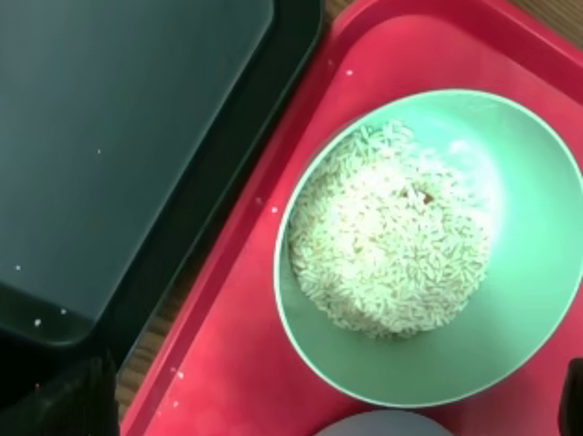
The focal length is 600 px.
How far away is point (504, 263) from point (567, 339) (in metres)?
0.073

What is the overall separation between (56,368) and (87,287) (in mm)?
33

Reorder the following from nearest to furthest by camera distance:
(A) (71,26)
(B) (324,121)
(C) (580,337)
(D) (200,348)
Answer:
1. (A) (71,26)
2. (B) (324,121)
3. (D) (200,348)
4. (C) (580,337)

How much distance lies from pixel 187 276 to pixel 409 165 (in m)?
0.098

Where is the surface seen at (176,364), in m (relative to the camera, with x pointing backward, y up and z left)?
(-0.256, -0.060, 0.046)

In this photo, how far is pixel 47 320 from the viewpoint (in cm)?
24.2

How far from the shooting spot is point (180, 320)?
239mm

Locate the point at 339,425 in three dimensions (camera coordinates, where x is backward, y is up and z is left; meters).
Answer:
(-0.271, -0.092, -0.022)

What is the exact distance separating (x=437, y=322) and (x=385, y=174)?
6.9cm

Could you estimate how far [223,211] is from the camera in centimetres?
23.1

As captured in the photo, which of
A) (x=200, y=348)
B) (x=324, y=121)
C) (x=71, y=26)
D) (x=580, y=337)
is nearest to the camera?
(x=71, y=26)

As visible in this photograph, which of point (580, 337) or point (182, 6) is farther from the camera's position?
point (580, 337)

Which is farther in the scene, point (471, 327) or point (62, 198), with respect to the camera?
point (471, 327)

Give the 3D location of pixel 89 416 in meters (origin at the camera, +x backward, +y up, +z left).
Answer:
(-0.090, -0.028, 0.029)

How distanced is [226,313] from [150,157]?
0.234ft

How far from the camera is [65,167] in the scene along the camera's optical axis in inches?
8.84

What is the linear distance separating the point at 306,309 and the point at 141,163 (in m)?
0.083

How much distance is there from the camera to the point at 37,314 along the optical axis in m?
0.241

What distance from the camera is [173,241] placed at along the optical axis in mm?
226

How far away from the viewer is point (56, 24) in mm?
208

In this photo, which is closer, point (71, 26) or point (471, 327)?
point (71, 26)

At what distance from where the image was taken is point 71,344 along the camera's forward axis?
0.245 m

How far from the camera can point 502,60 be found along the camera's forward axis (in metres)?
0.236
